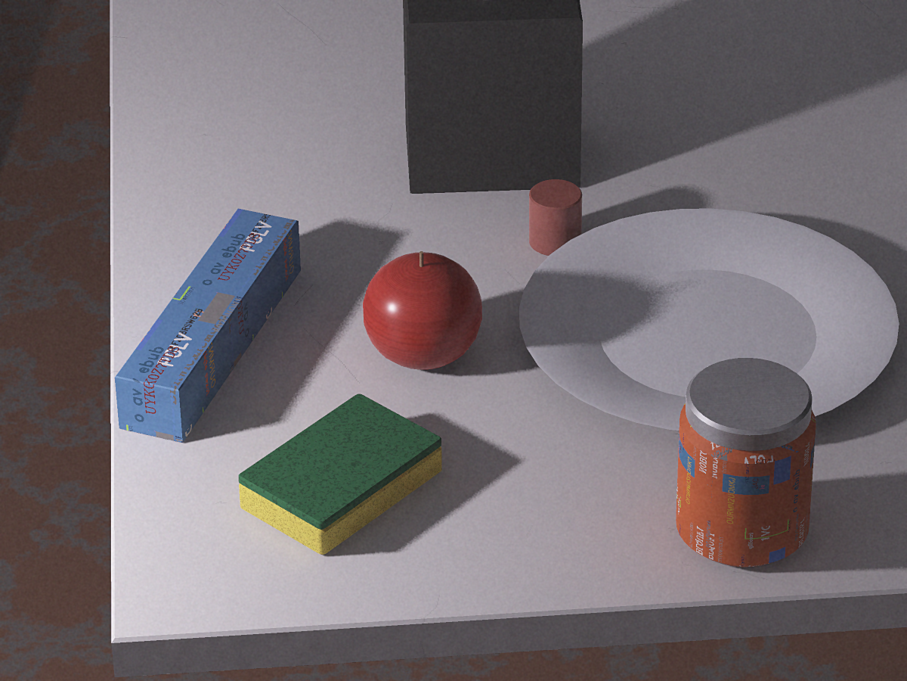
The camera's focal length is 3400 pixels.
How far do you reckon the cylinder at column 554, row 215 is from the sponge at column 340, row 473?
=> 0.29 m.
how far away is the jar at column 745, row 462 from the camera in this shot
=> 1.92 m.
distance from camera to the cylinder at column 554, row 215?
=> 2.20 m.
